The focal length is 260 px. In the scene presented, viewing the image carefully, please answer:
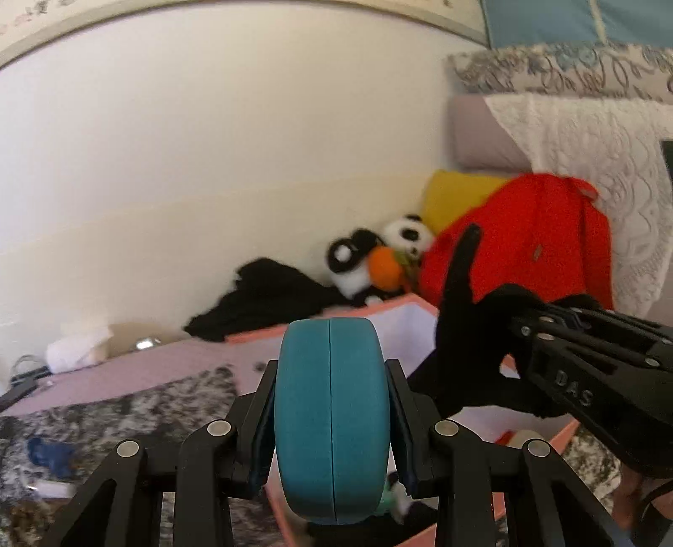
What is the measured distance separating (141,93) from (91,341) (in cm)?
57.7

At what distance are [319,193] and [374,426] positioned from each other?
0.655 metres

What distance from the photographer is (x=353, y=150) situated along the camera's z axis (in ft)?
2.193

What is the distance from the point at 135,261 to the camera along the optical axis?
0.553 m

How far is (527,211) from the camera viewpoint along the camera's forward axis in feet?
1.588

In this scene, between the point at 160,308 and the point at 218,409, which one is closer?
the point at 218,409

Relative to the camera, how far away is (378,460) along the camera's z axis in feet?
0.238

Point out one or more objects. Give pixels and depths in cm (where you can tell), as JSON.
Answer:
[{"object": "pink box", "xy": [370, 314]}, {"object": "blue toy", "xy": [51, 452]}, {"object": "teal oval case", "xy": [331, 417], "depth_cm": 7.8}]

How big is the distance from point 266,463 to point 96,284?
703 millimetres

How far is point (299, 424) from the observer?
77mm

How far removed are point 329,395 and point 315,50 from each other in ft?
2.437

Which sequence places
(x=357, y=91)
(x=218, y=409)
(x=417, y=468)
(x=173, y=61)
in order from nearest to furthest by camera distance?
(x=417, y=468) → (x=218, y=409) → (x=173, y=61) → (x=357, y=91)

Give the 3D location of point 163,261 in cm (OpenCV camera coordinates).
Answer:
(-38.3, -4.4, 58.3)

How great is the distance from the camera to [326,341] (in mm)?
99

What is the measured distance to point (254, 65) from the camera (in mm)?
511

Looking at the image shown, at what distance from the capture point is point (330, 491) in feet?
0.219

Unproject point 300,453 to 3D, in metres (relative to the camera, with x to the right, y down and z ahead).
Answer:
(-0.009, 0.049, 0.072)

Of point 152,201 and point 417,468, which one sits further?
point 152,201
